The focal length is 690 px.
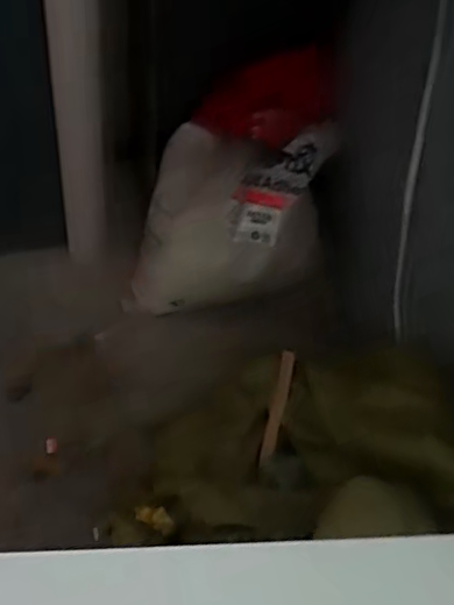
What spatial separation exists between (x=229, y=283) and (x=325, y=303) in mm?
242

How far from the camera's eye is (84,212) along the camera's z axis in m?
1.561

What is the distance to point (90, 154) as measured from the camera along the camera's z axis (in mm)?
1469

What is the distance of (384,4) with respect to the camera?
4.175ft

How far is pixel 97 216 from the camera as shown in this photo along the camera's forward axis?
1.558 m

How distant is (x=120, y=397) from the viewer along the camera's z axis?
1.284 meters

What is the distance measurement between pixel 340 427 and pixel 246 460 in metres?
0.233

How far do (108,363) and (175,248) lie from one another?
26.9cm

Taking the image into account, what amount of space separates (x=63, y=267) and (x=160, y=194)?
0.269m

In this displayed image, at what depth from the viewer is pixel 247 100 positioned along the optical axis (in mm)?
1350

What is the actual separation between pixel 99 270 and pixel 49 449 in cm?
39.6

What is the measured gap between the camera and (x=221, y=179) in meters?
1.295

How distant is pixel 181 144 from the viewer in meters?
1.343

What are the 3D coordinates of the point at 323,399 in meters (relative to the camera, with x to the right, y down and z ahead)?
(0.138, 0.140, 0.999)

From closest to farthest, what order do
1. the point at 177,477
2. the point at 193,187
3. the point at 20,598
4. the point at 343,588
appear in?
the point at 20,598
the point at 343,588
the point at 177,477
the point at 193,187

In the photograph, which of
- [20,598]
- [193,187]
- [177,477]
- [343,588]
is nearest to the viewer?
[20,598]

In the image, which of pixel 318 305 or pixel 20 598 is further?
pixel 318 305

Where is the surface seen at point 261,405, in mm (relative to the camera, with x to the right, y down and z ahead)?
(57, 171, 1141)

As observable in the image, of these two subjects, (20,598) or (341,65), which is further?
(341,65)

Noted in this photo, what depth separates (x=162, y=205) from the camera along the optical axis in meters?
1.343

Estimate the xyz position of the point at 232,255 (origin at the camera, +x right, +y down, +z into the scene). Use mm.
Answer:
(8, -84, 1273)

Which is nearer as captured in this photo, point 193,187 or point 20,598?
point 20,598

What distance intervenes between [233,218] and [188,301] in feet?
0.660
